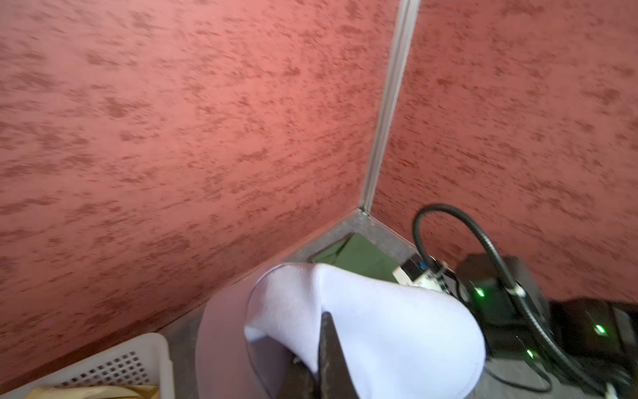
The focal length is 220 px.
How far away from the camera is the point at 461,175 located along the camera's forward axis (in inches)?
24.60

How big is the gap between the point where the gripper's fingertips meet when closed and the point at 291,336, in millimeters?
20

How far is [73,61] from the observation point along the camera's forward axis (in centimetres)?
24.7

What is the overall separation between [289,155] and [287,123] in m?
0.07

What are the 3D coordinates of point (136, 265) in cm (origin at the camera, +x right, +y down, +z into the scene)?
(-32.3, 11.3, 40.1)

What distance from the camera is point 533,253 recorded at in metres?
0.56

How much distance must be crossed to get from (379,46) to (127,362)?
81.7 cm

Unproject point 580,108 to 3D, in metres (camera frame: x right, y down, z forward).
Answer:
(0.508, -0.161, 0.432)

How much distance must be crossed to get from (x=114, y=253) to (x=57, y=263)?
0.06 meters

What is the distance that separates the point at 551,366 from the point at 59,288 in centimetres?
65.5

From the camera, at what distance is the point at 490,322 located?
273 mm

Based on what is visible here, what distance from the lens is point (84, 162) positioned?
0.29 meters

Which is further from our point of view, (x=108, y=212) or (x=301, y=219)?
(x=301, y=219)

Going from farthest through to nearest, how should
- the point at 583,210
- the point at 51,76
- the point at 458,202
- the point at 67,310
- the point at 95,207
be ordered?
the point at 458,202 > the point at 583,210 > the point at 67,310 > the point at 95,207 > the point at 51,76

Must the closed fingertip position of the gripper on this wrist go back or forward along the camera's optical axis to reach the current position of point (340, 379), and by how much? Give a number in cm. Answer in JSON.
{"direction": "back", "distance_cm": 3.2}

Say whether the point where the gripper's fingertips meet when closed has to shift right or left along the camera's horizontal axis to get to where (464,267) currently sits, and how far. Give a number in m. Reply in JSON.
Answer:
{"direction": "right", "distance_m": 0.199}

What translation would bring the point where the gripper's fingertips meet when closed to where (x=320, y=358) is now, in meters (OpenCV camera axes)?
(0.001, -0.002, -0.023)

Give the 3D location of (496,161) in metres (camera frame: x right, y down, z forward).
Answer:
(0.444, -0.085, 0.554)

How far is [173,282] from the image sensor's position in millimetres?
473

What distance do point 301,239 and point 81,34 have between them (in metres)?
0.60

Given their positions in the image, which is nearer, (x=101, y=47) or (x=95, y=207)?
(x=101, y=47)

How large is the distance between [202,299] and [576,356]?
64.2 centimetres

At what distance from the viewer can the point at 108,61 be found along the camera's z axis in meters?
0.26

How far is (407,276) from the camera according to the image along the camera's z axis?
14.15 inches

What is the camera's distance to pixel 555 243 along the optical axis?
52.2cm

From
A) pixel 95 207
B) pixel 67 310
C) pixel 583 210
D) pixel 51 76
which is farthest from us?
pixel 583 210
